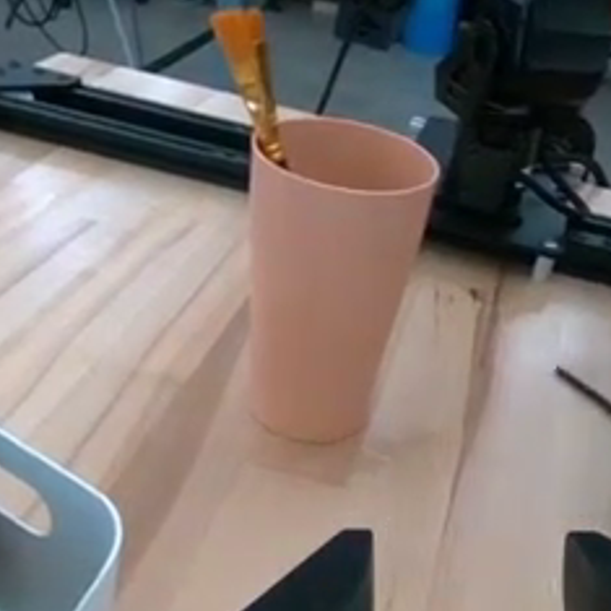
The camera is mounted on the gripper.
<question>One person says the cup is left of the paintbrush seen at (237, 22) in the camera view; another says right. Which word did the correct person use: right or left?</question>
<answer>Right</answer>
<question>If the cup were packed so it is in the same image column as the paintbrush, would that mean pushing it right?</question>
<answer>No</answer>
